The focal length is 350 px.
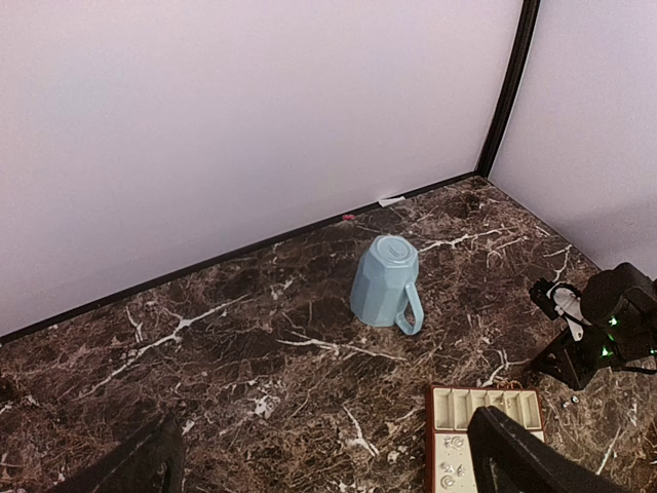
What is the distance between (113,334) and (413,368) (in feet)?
1.346

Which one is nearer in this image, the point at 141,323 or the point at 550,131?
the point at 141,323

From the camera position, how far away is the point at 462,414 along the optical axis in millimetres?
360

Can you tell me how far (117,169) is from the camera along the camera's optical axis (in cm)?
39.1

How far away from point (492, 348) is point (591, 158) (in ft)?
1.687

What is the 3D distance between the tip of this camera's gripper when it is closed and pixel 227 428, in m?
0.319

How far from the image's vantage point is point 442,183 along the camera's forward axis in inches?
30.86

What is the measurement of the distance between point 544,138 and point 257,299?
735 mm

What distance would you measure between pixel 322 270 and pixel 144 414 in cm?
33.1

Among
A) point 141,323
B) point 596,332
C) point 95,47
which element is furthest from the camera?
point 141,323

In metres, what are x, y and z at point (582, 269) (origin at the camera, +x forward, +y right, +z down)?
(0.588, 0.542, 0.044)

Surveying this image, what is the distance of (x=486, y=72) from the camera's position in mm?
650

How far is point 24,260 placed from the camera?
0.370m

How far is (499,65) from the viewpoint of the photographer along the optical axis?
26.00 inches

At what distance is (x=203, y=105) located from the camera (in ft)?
1.334

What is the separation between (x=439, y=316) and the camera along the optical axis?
1.617ft

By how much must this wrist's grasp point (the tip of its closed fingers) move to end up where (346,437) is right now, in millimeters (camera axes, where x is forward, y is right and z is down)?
(265, 27, 158)

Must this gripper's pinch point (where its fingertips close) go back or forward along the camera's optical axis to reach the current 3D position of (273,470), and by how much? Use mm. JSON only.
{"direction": "forward", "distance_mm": 230}

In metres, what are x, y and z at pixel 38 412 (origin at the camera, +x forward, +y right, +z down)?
(0.319, -0.364, 0.212)

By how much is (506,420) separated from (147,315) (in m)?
0.481

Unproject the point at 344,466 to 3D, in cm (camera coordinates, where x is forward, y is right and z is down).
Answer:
(33.1, 2.6, 23.6)

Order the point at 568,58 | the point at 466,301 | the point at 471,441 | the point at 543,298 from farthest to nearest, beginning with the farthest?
1. the point at 568,58
2. the point at 466,301
3. the point at 543,298
4. the point at 471,441

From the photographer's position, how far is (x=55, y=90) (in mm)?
288

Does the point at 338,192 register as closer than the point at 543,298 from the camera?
No

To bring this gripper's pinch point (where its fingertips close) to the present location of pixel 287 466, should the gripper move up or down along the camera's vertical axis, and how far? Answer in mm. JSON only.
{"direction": "down", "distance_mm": 180}

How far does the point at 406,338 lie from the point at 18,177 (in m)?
0.546

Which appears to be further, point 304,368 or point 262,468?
point 304,368
